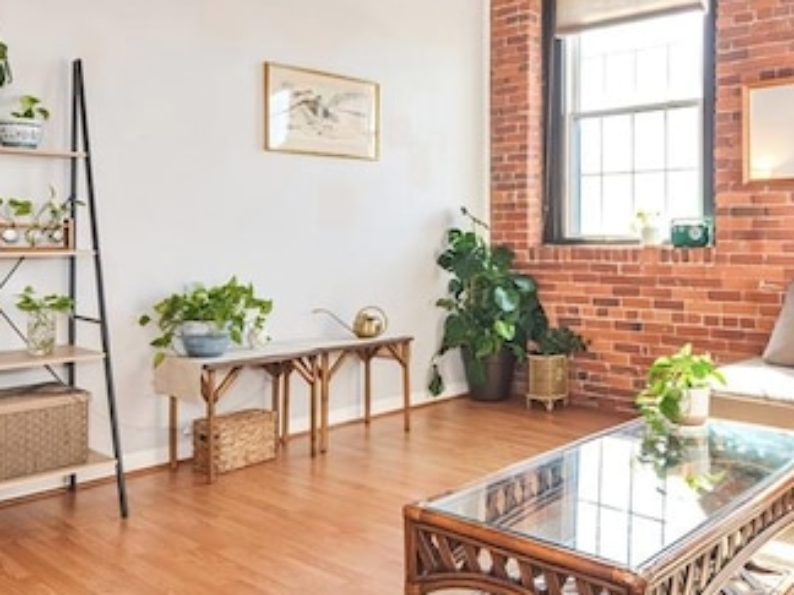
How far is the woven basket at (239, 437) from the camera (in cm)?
373.2
